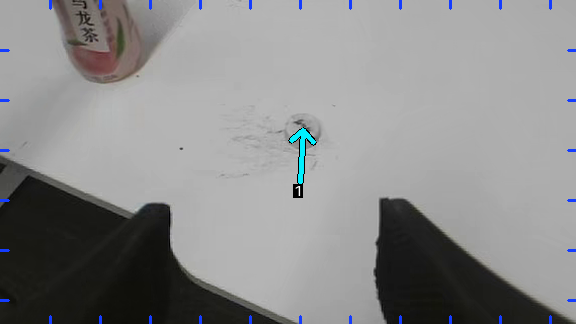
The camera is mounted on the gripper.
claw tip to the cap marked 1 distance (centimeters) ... 29.2
